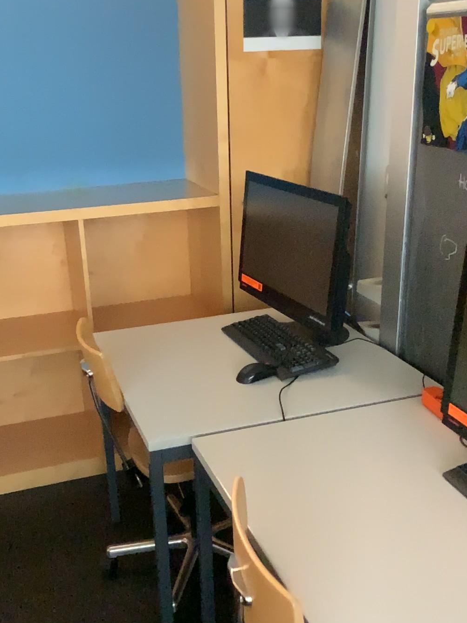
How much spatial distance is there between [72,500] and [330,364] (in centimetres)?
124

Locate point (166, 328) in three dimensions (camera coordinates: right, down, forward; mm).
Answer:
(-223, 59, 2478)

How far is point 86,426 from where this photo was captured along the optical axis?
320 centimetres

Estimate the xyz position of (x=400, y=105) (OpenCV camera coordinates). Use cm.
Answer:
(54, -66, 246)

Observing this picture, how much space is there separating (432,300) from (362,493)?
703 millimetres

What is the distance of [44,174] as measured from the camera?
9.79ft

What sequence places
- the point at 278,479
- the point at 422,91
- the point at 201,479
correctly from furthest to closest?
the point at 422,91 → the point at 201,479 → the point at 278,479

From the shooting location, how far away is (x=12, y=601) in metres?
2.24

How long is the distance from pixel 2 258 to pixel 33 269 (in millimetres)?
135

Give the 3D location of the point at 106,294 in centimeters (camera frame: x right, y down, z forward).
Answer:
(-55, -8, 320)

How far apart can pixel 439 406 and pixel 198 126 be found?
1.53 meters

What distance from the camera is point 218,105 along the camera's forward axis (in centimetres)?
268

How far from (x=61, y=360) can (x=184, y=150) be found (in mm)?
1069

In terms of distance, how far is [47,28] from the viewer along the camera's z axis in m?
2.83

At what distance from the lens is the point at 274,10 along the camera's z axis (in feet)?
8.71

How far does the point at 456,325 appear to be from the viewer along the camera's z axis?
1.59 metres

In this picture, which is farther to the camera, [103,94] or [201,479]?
[103,94]

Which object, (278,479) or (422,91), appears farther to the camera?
(422,91)

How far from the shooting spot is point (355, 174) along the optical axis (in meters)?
2.71

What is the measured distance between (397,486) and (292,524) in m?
0.26

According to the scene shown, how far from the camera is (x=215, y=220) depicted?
9.39ft

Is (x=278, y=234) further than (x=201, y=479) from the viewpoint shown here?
Yes

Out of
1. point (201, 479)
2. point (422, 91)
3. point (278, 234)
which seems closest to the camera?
point (201, 479)
